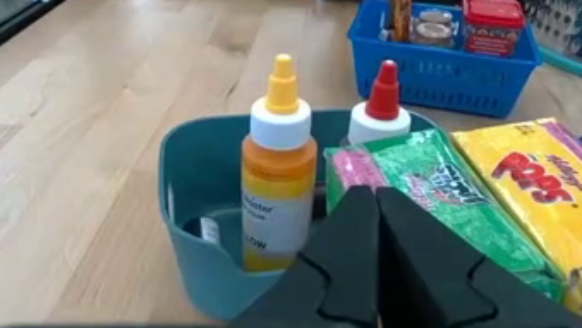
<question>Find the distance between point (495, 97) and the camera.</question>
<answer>43.8 centimeters</answer>
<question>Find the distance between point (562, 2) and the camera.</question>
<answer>54.0 centimeters</answer>
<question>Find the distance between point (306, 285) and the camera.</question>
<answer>6.8 centimeters</answer>
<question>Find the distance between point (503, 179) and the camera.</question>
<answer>16.0 centimeters</answer>
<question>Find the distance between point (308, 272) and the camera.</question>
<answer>7.2 centimeters</answer>
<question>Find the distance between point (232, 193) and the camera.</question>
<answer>33.5 centimeters</answer>
